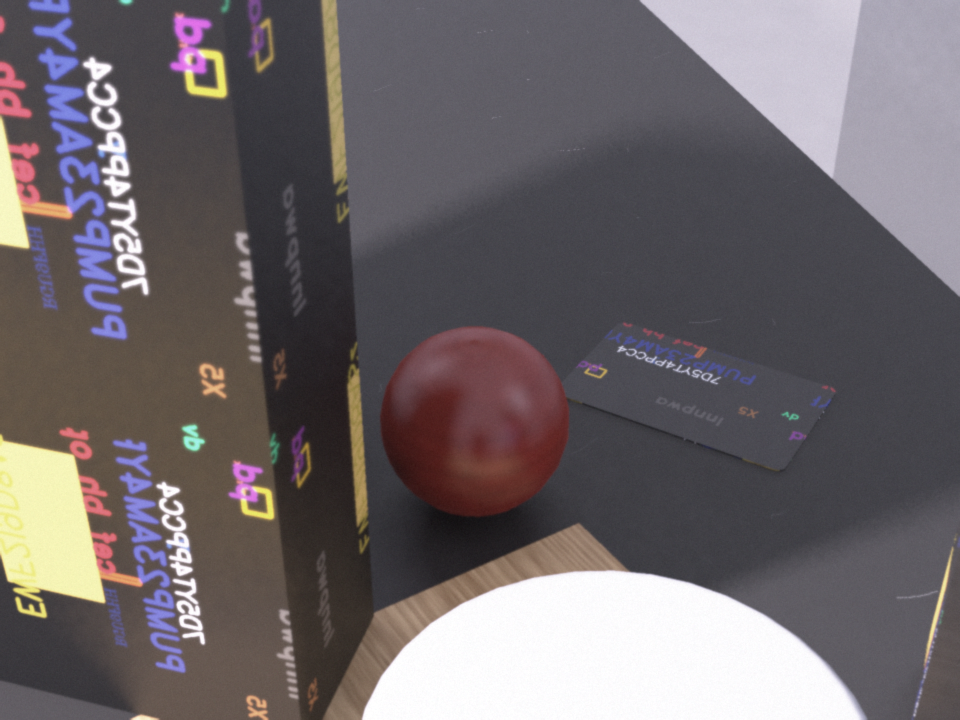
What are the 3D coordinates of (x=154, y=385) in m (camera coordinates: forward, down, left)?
(0.301, 0.006, 0.071)

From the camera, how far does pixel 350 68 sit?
0.730 metres

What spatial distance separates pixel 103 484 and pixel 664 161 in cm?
38.2

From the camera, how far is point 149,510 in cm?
32.3

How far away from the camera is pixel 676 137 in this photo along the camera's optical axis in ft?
2.171

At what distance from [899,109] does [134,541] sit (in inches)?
66.16

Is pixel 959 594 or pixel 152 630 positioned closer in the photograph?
pixel 959 594

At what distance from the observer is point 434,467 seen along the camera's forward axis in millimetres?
406

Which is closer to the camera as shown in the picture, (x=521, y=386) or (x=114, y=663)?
(x=114, y=663)

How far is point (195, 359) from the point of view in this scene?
0.293 m

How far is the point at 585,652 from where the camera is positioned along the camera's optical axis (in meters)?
0.200

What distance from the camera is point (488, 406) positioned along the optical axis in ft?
1.316

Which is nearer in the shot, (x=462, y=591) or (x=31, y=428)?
(x=31, y=428)

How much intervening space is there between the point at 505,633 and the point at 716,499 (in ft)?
0.823

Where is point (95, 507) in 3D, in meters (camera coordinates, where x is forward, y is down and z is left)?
(0.328, 0.035, 0.091)

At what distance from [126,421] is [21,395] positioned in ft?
0.086

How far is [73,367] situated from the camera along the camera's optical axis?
30.5 centimetres
